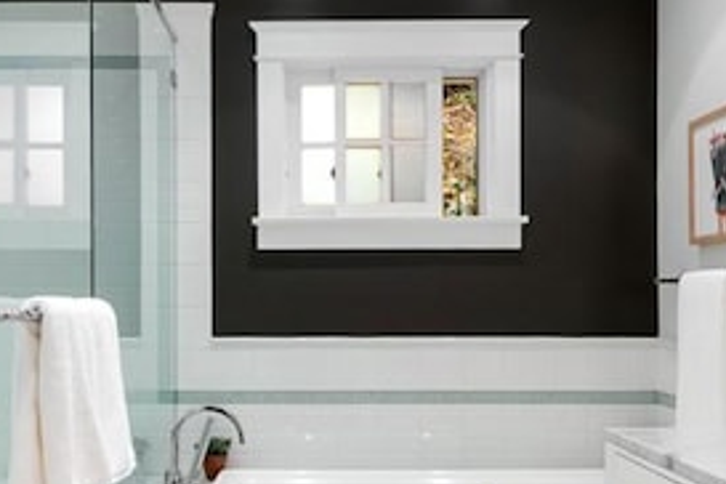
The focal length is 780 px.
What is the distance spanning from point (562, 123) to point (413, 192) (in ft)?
1.98

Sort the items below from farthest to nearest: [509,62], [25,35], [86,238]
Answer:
[509,62]
[86,238]
[25,35]

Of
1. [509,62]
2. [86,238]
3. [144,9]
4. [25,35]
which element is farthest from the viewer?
[509,62]

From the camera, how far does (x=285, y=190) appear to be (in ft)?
9.65

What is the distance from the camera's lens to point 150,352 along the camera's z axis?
2.47m

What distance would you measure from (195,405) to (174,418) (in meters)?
0.11

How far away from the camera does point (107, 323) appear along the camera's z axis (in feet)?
5.53

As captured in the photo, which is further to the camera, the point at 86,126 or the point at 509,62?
the point at 509,62

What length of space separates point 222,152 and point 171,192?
9.7 inches

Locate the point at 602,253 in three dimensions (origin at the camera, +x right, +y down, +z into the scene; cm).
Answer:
(88, 6, 301)

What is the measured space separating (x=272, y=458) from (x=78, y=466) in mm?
1465

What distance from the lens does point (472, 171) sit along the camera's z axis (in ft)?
10.1

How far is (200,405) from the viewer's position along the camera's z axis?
2.83 m

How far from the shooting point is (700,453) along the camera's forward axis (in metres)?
1.47

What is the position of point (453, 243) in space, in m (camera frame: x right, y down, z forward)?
(0.33, 0.02, 2.95)

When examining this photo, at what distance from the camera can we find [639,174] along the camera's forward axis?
304cm

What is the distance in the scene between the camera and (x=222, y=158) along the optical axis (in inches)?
115

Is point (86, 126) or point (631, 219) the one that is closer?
point (86, 126)

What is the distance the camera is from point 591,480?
2747mm

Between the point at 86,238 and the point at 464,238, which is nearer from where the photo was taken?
the point at 86,238

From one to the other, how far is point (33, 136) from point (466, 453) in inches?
77.0

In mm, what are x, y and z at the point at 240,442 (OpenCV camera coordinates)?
(-457, 745, 2792)

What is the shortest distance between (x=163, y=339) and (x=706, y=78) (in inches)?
78.7
